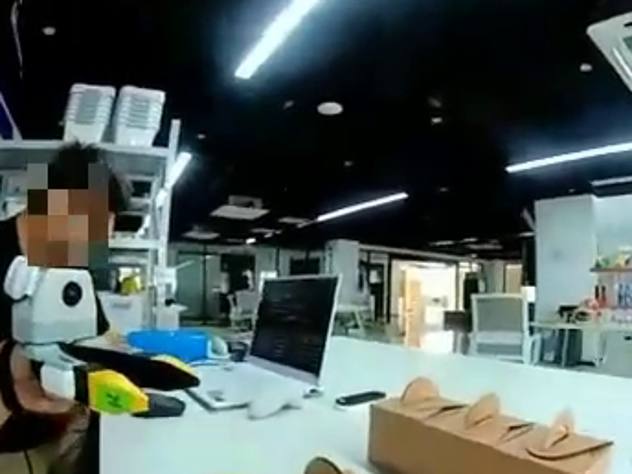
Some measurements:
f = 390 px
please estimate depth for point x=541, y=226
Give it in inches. 189.7 inches.
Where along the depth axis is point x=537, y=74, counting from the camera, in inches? 98.7 inches.
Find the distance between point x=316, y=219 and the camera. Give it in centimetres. 561.4 centimetres.
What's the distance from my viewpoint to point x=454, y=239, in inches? 213.9 inches.
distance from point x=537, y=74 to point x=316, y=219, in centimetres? 370.4 centimetres.
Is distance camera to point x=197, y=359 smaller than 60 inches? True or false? True.
